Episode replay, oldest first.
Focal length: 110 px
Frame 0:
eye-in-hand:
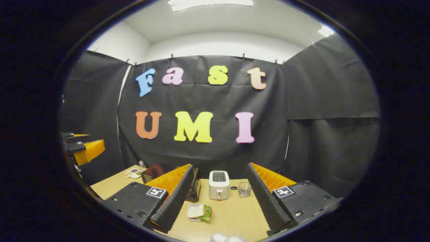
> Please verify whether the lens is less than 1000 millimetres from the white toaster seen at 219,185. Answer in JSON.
{"value": true}
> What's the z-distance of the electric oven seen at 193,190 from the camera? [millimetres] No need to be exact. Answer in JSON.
{"value_mm": 487}
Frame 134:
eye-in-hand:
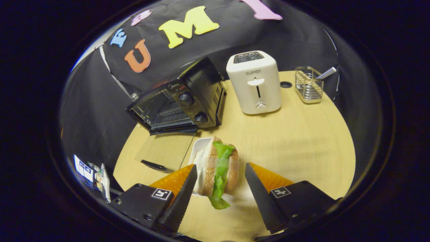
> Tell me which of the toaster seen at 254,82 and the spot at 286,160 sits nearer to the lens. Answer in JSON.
{"value": "spot at 286,160"}
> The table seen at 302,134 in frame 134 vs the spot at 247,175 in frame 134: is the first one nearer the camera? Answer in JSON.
{"value": false}
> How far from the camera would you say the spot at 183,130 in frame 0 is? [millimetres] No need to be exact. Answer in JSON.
{"value_mm": 965}
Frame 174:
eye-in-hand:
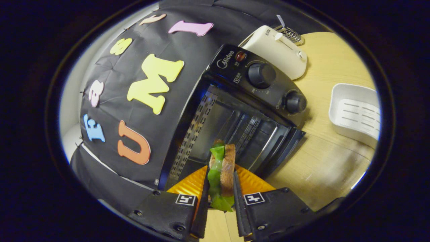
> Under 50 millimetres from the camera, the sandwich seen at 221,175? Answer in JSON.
{"value": false}
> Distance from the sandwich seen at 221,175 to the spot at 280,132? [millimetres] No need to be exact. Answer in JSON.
{"value_mm": 134}
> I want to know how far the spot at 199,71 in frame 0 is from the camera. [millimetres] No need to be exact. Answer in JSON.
{"value_mm": 988}
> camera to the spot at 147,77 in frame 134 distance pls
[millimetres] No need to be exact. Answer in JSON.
{"value_mm": 693}
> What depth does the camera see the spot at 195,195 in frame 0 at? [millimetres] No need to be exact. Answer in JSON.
{"value_mm": 489}
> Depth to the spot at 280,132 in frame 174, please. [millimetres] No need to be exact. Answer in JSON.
{"value_mm": 169}
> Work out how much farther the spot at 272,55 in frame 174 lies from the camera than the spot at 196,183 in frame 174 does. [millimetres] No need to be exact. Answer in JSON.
{"value_mm": 79}
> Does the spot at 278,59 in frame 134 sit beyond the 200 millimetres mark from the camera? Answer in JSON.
{"value": true}
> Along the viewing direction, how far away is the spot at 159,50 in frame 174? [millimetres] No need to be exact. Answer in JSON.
{"value_mm": 438}
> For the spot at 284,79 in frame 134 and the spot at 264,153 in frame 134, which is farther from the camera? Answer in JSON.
{"value": "spot at 284,79 in frame 134"}
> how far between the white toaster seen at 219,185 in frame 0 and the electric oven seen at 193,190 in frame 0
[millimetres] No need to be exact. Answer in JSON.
{"value_mm": 153}
